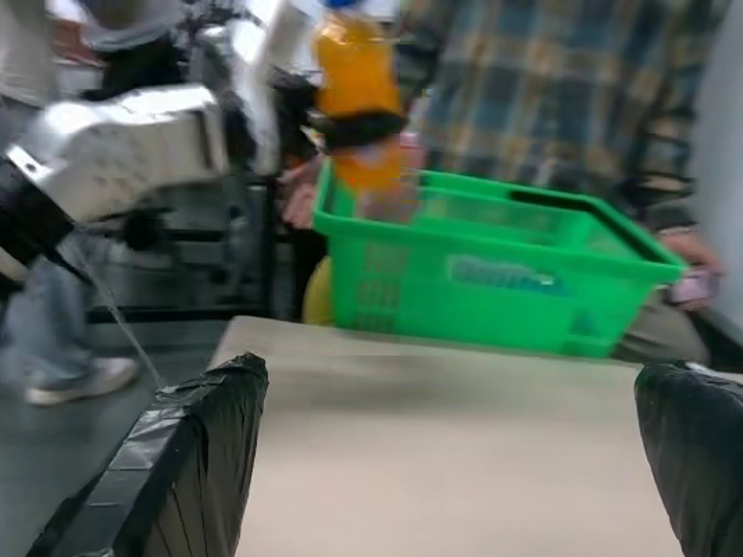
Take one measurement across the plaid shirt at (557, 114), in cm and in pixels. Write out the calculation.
Actual size ≈ 45.9 cm
Edge pixels: (427, 114), (693, 114)
Size in the image = 693 - 427 = 266 px
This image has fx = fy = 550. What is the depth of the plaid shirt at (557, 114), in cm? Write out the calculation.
Distance from the camera = focal length * actual size / size in the image = 550 * 45.9 / 266 = 94.9 cm
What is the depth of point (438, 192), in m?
0.789
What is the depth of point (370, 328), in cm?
60.5
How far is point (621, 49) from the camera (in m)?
0.849
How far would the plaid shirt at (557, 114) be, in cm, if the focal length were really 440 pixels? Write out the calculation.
Distance from the camera = focal length * actual size / size in the image = 440 * 45.9 / 266 = 75.9 cm
